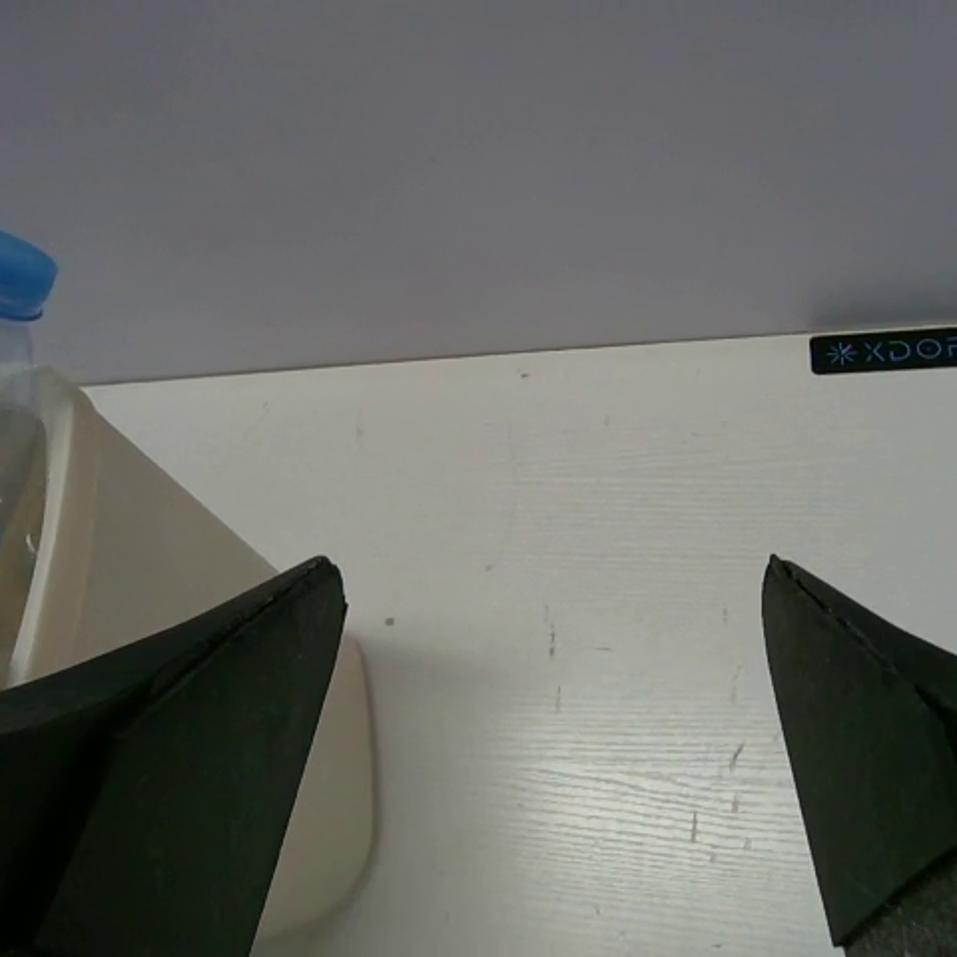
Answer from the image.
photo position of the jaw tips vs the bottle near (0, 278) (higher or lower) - Lower
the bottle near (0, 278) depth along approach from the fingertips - 12.9 cm
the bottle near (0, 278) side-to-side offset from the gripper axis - Left: 18.4 cm
